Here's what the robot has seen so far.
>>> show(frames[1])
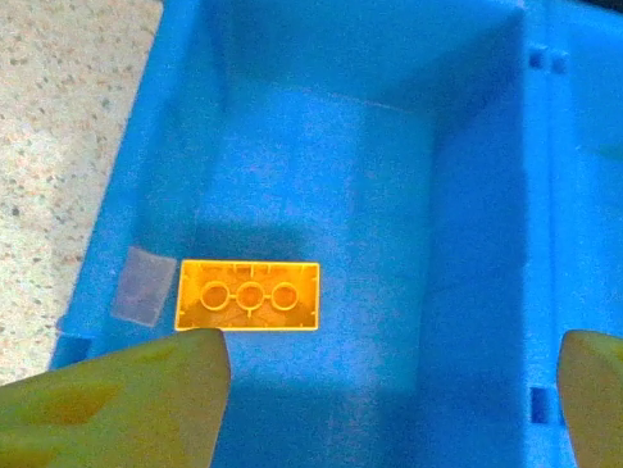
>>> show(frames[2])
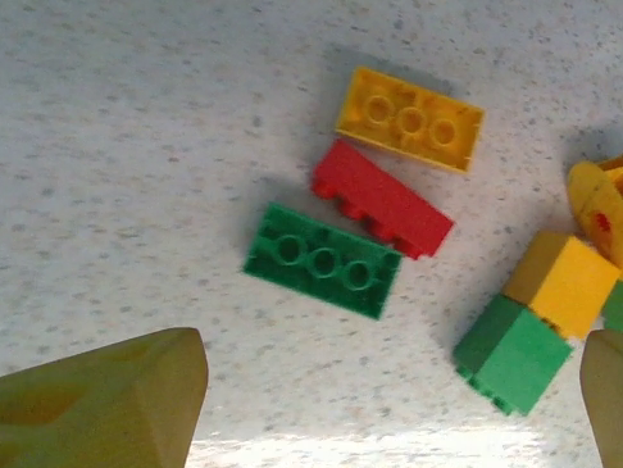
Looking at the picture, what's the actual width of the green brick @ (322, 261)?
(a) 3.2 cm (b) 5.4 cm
a
